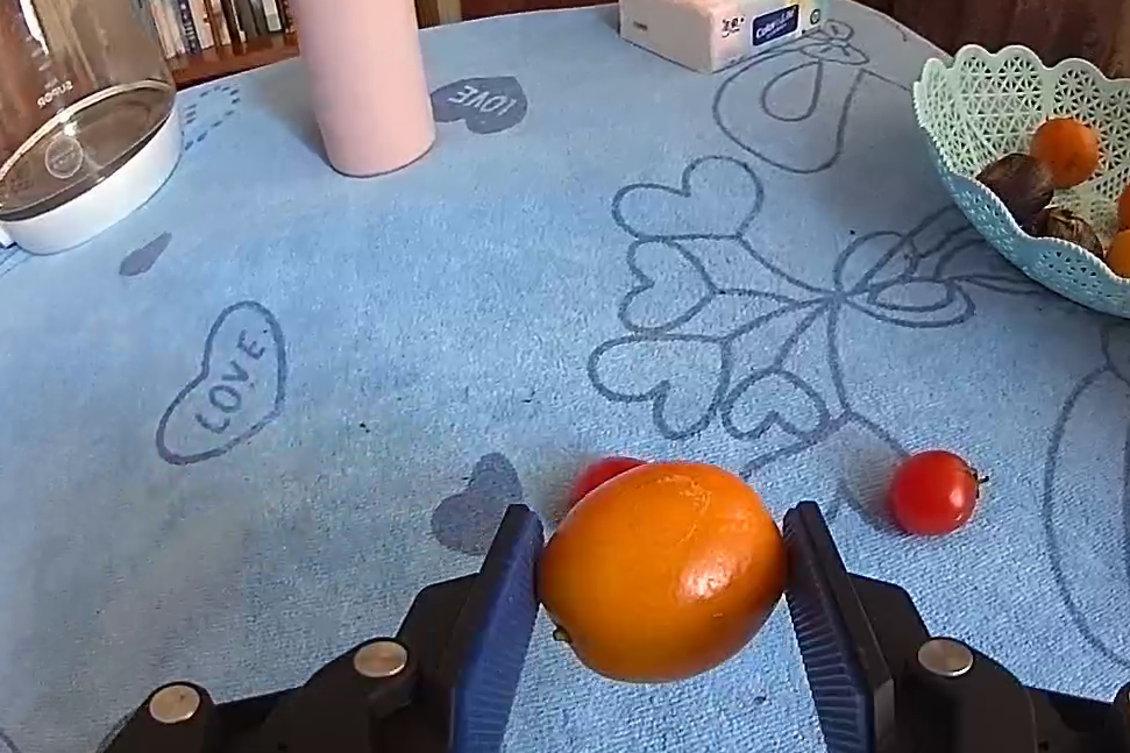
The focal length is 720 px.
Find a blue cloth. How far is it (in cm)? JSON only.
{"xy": [200, 445], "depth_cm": 22.8}
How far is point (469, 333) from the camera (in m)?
0.273
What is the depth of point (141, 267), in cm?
29.7
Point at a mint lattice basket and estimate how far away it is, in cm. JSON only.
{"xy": [982, 104], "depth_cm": 36.3}
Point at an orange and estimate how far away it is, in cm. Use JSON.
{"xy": [659, 576], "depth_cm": 10.2}
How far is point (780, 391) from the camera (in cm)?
25.4
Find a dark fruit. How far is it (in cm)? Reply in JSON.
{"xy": [1021, 182], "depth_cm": 28.3}
